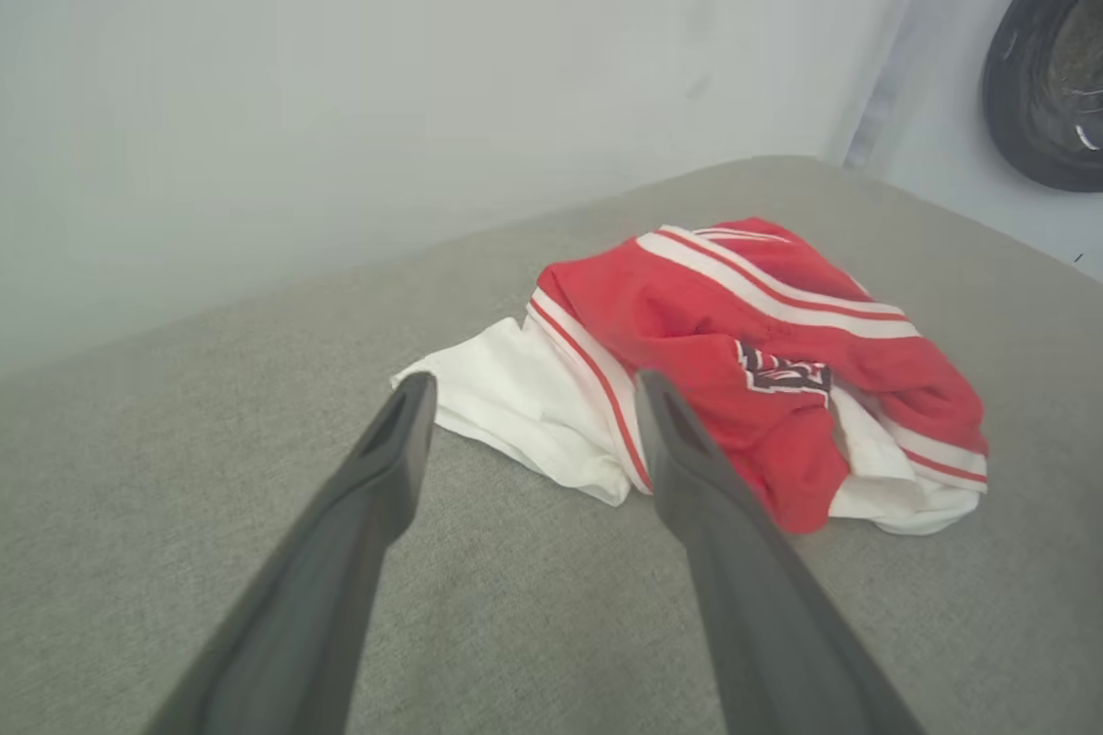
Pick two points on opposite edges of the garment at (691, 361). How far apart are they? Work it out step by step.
True size ≈ 24.0 cm
Endpoints: (487, 330), (981, 407)
Size in the image = √((981 - 487)² + (407 - 330)²) = 500 px
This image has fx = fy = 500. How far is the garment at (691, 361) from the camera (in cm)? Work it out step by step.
Distance from the camera = focal length × true size / size in the image = 500 × 24.0 / 500 = 24.0 cm
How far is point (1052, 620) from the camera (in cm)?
20.6
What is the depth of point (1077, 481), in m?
0.257
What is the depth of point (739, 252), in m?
0.229
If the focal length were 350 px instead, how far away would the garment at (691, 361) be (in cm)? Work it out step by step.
Distance from the camera = focal length × true size / size in the image = 350 × 24.0 / 500 = 16.8 cm
